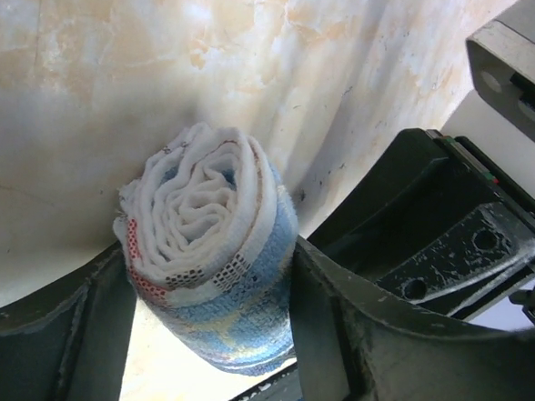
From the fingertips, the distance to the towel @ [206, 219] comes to 3.7 centimetres.
